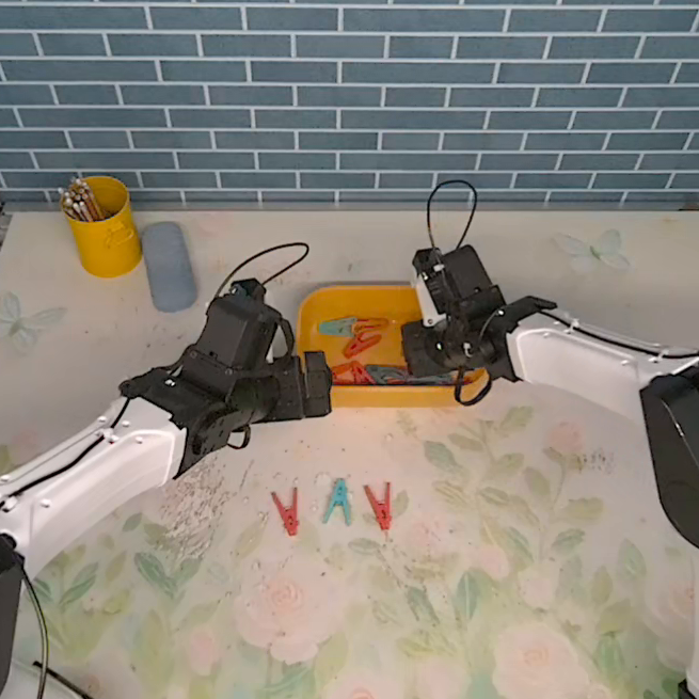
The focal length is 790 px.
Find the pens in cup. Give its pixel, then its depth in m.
(77, 201), 1.000 m
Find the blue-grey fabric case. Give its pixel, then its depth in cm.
(170, 272), 112.0 cm
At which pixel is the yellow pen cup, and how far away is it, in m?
(109, 244), 1.077 m
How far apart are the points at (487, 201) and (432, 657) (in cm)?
70.4
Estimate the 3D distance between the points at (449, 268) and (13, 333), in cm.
63.2
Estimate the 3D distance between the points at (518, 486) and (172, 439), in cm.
50.7
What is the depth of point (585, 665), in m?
0.82
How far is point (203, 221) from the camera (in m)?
1.21
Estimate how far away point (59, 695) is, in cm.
61.8
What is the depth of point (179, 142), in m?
1.18
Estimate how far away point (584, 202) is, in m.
1.27
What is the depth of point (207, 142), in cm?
117.7
